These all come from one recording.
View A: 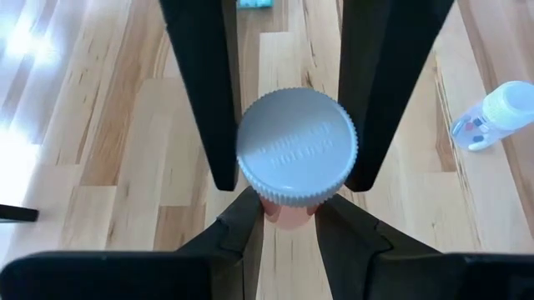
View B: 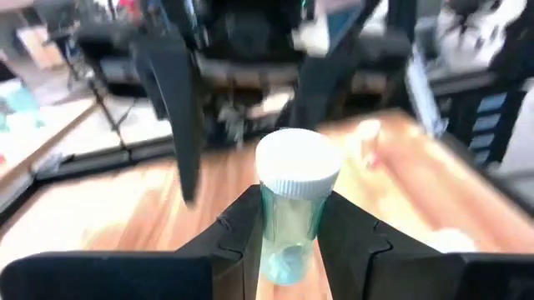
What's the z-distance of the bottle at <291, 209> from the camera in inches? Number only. 3.5
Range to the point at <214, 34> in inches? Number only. 5.6
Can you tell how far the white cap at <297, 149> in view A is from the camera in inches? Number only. 2.5
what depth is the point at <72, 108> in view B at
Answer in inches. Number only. 17.9
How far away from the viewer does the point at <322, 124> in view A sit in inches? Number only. 2.5
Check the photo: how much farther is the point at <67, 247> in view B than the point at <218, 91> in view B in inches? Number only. 8.8
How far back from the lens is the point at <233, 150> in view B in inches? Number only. 20.9
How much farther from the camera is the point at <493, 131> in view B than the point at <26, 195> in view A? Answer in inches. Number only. 11.2
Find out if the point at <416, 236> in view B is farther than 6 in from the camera Yep.
